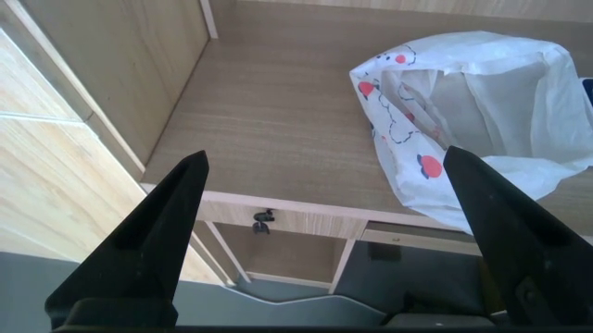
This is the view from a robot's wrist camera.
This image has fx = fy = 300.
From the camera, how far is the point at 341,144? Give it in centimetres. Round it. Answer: Close to 45 cm.
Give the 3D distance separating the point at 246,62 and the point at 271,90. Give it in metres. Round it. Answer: Best guess: 0.09 m.
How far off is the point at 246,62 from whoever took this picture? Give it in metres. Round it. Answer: It's roughly 0.54 m from the lens.
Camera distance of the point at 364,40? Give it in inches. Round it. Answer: 23 in from the camera.
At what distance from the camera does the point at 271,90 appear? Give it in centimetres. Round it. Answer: I'd estimate 51 cm.
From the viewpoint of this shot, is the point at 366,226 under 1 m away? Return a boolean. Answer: true
